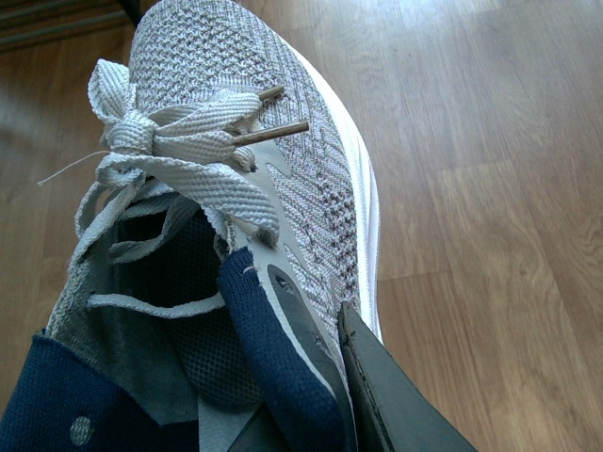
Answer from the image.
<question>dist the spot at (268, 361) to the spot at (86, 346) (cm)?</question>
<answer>around 6.7 cm</answer>
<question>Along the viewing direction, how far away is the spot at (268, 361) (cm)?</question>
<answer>around 6.6 cm</answer>
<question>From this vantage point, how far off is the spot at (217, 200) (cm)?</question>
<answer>around 8.2 cm</answer>
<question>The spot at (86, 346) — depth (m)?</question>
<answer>around 0.104 m</answer>
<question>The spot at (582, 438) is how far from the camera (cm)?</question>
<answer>around 41.3 cm</answer>
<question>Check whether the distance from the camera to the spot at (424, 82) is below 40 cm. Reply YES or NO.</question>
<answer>NO</answer>
